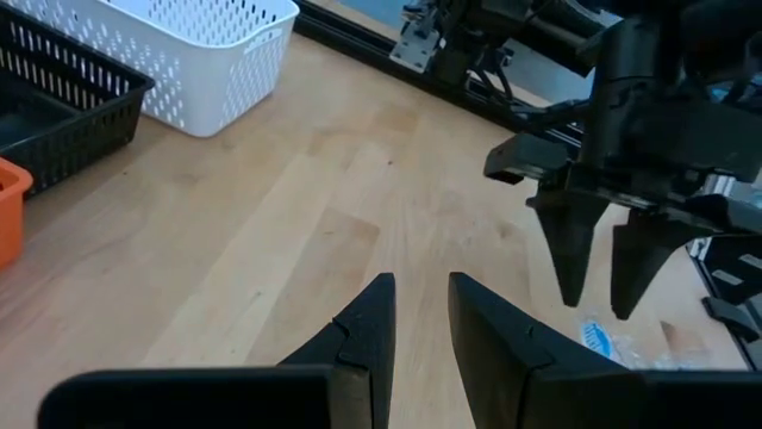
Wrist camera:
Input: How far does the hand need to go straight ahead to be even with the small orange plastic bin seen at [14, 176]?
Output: Ignoring sideways offset, the small orange plastic bin seen at [14, 176] is ahead of the fingertips along the gripper's pointing direction by 7.7 cm.
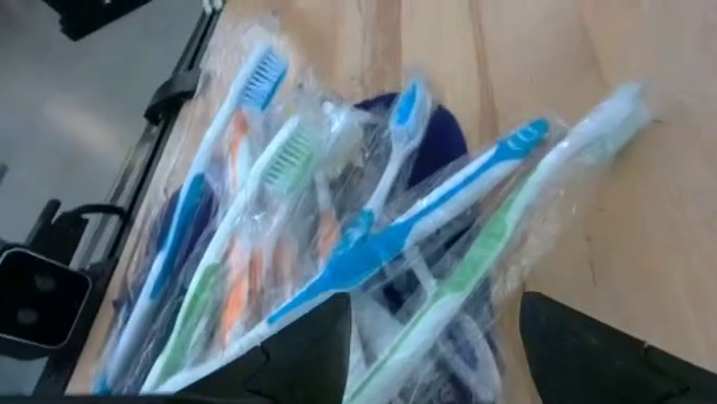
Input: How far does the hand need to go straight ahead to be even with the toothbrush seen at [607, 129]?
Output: Ignoring sideways offset, the toothbrush seen at [607, 129] is ahead of the fingertips along the gripper's pointing direction by 6.2 cm.
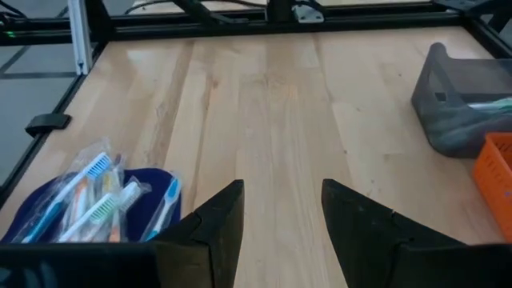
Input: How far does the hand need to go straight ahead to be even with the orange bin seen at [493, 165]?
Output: Ignoring sideways offset, the orange bin seen at [493, 165] is ahead of the fingertips along the gripper's pointing direction by 14.6 cm.
